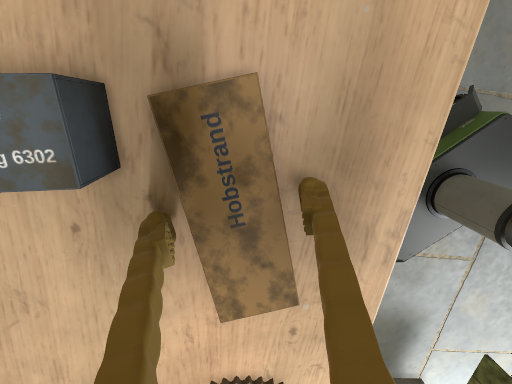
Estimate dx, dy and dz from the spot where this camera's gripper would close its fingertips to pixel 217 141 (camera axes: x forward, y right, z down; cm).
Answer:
(-3.0, -0.9, -4.1)

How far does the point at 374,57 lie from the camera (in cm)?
16.9

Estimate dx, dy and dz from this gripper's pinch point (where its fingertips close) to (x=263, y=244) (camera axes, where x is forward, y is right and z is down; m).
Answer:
(-0.006, 0.018, 0.022)

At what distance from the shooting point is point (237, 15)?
0.506ft

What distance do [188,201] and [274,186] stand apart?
5.3 centimetres

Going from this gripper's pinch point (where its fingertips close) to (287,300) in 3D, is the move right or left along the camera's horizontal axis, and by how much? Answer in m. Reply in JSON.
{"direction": "right", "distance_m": 0.036}

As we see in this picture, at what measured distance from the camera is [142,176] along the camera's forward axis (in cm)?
18.1

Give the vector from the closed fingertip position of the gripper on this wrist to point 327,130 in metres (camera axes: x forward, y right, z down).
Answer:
(0.009, 0.065, -0.057)

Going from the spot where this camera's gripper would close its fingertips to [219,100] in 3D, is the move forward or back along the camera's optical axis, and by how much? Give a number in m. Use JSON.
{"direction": "back", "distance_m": 0.036}

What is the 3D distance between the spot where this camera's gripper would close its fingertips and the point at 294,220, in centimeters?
5.4

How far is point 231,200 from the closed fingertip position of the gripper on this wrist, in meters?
0.019

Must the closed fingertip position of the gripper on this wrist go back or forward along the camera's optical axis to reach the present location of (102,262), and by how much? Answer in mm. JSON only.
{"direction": "forward", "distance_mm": 27}

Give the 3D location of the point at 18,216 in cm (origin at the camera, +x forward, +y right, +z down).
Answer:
(18.2, -17.2, 1.8)

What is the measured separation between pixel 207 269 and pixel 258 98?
113mm

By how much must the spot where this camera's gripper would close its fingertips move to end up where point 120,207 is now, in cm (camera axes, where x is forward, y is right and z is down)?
(1.4, -8.7, -0.1)

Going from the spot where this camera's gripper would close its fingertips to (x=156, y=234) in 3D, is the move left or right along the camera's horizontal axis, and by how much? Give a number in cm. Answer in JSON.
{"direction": "left", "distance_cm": 4.2}

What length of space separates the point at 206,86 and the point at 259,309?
15.3 centimetres

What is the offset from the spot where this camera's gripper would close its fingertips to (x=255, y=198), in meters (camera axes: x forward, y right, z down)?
(-0.017, 0.013, -0.008)

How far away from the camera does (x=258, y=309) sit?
0.184 meters

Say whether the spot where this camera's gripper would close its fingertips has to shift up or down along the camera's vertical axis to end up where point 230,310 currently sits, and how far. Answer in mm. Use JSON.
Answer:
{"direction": "down", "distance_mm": 73}
